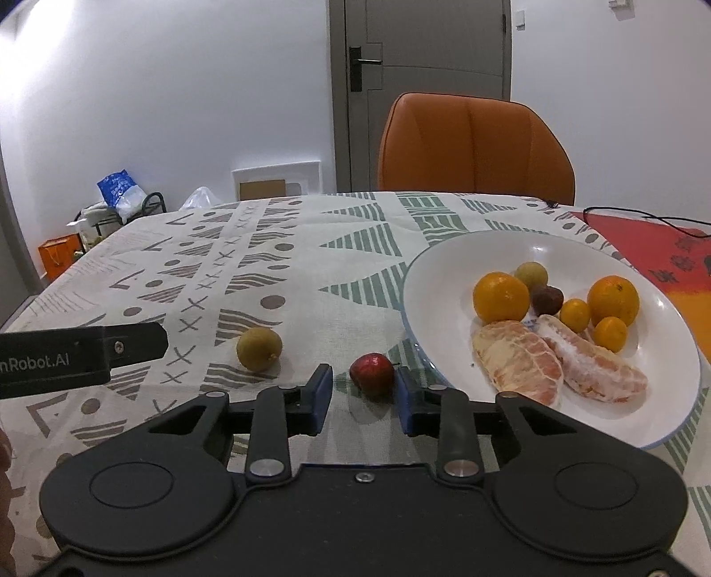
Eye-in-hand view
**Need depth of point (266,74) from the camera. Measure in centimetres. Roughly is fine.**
Roughly 128 cm

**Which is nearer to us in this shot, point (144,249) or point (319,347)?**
Point (319,347)

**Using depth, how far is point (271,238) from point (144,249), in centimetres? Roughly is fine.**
Roughly 18 cm

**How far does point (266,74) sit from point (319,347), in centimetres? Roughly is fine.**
Roughly 159 cm

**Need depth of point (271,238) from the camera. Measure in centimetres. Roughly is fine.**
Roughly 33 cm

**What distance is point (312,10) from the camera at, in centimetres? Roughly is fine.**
Roughly 111 cm

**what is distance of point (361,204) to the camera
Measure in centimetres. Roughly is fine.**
Roughly 41 cm

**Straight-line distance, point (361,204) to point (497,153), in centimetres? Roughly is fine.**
Roughly 45 cm

